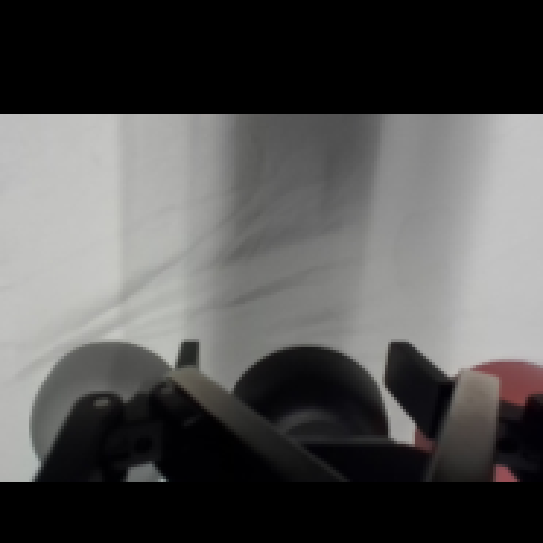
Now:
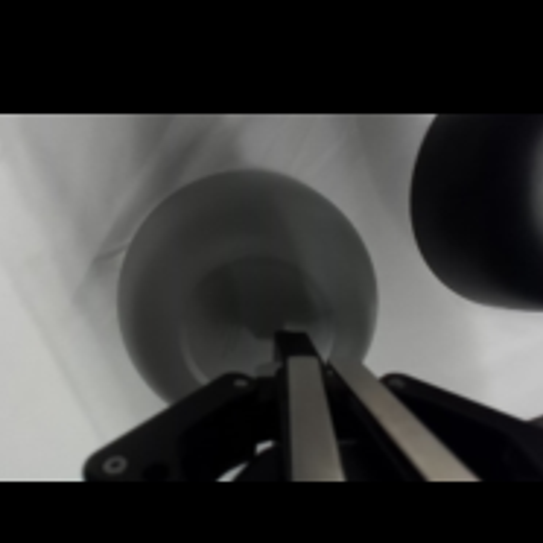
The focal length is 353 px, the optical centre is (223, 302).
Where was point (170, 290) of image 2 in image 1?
[61, 407]
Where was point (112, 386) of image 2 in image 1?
[21, 427]
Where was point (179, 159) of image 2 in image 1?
[107, 327]
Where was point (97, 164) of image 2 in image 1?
[61, 312]
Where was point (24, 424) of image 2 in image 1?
out of view
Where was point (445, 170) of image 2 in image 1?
[243, 396]
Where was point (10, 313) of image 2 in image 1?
out of view
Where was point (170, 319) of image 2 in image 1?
[54, 422]
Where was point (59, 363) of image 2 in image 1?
out of view
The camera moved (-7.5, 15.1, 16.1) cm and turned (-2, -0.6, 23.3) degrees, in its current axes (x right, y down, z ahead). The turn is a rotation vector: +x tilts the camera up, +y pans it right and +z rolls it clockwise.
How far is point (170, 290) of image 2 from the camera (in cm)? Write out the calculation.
Match in image 1: (61, 407)
Lens distortion: small
Corrected for the turn = (61, 407) rotated by (2, 0.6, -23.3) degrees = (119, 447)
Shift in y = 447 - 290 = 157 px
Pixels from centre = 447 - 302 = 145 px
Depth = (focal length * move down - pixels from centre * move ahead) / shift = (353 * 15.1 - 145 * 16.1) / 157 = (5330.3 - 2334.5) / 157 = 2995.8 / 157 = 19.1 cm
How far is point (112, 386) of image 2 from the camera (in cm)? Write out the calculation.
Match in image 1: (21, 427)
Lens distortion: small
Corrected for the turn = (21, 427) rotated by (2, 0.6, -23.3) degrees = (91, 480)
Shift in y = 480 - 386 = 94 px
Pixels from centre = 480 - 302 = 178 px
Depth = (focal length * move down - pixels from centre * move ahead) / shift = (353 * 15.1 - 178 * 16.1) / 94 = (5330.3 - 2865.8) / 94 = 2464.5 / 94 = 26.2 cm
